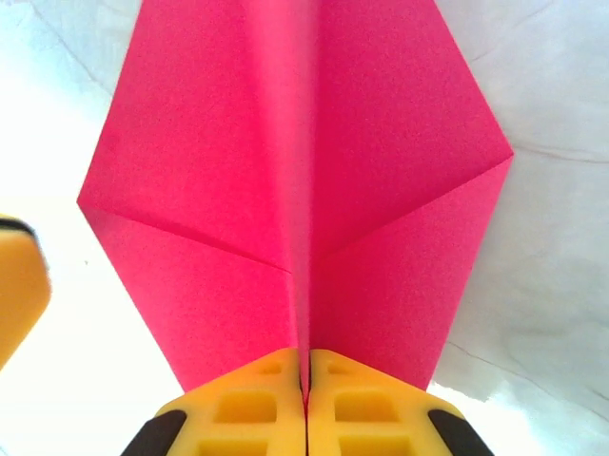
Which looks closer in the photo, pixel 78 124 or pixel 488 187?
pixel 488 187

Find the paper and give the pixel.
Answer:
[390, 180]

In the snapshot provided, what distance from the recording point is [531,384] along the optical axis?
8.9 cm

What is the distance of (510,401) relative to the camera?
0.092 m

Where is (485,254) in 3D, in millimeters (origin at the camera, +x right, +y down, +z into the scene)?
(44, 6, 89)

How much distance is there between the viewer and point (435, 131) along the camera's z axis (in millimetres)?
84

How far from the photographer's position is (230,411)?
70mm

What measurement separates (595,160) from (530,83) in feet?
0.068

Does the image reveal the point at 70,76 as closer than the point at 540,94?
No

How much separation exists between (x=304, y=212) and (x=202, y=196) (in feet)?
0.085

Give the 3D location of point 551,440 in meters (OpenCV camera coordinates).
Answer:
(0.061, 0.051, 0.089)

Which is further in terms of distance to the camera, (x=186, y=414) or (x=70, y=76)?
(x=70, y=76)

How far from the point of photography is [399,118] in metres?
0.085

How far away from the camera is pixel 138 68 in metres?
0.090

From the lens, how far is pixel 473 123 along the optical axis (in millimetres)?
83

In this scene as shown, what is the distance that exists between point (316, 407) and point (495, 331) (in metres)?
0.053

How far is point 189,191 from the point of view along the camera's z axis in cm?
9.2

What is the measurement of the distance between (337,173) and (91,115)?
4.10 inches
